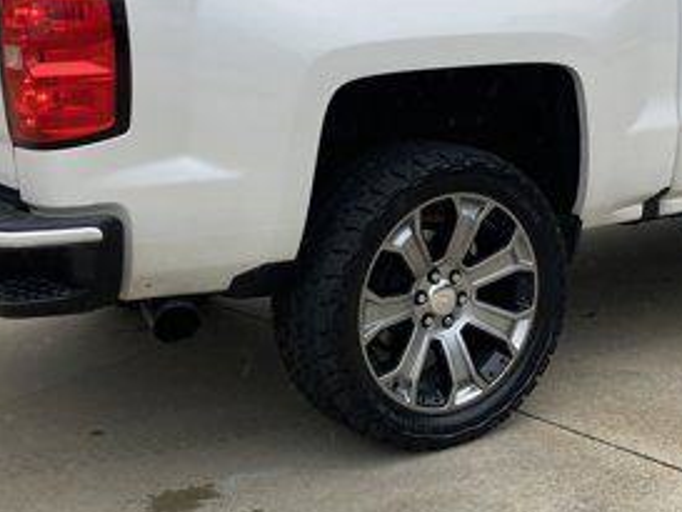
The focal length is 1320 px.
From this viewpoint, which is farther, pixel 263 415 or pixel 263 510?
pixel 263 415

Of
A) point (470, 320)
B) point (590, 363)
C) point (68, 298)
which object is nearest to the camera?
point (68, 298)

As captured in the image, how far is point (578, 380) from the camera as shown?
14.4 ft

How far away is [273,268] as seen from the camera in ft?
11.5

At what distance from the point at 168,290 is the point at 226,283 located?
15 centimetres

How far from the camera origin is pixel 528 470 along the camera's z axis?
370 centimetres

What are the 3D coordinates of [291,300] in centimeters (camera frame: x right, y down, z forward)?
(-13, 12, 359)

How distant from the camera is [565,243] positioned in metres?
4.06

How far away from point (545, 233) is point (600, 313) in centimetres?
136

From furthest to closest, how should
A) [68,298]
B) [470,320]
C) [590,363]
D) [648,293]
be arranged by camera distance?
[648,293]
[590,363]
[470,320]
[68,298]

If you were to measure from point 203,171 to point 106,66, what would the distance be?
1.15ft

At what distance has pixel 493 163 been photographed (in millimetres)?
3734

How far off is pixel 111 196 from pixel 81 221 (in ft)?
0.30

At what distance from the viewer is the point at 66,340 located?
16.7 feet

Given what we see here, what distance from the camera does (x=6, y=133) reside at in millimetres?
3234

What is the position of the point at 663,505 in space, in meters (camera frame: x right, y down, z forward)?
(0.84, 0.66, 3.41)

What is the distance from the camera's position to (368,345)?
3.75m

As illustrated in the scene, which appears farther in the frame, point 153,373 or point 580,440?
point 153,373

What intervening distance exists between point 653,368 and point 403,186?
141 cm

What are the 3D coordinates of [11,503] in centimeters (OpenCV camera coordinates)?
(-88, 67, 370)

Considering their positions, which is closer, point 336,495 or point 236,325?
point 336,495

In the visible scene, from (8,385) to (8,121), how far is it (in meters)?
1.67

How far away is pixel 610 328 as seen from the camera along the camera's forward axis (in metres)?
4.94
